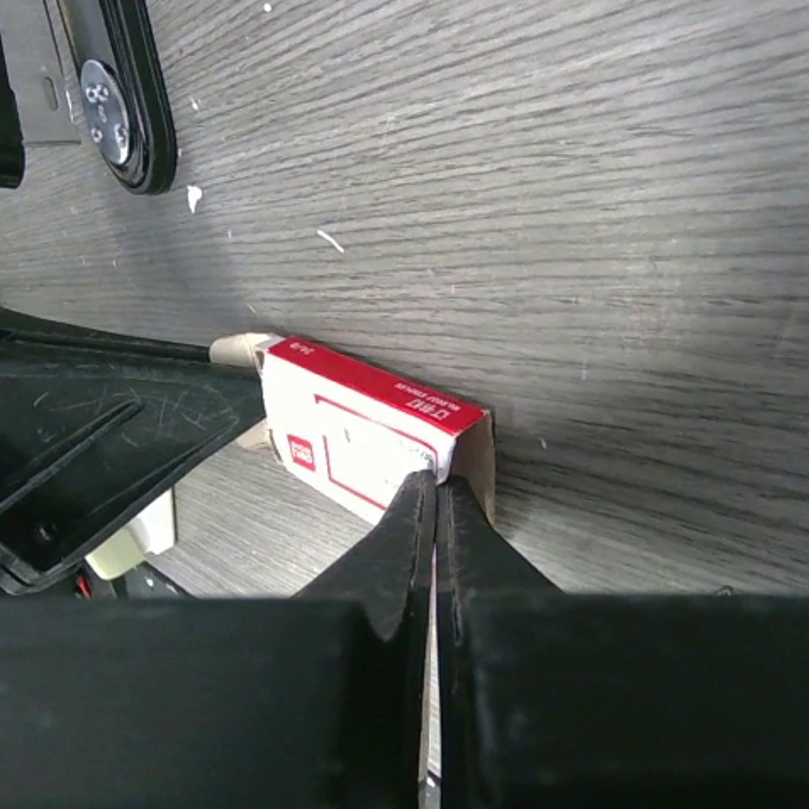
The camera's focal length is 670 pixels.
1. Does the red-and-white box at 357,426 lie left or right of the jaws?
left
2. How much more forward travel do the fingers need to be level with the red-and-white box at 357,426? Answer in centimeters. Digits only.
1.5
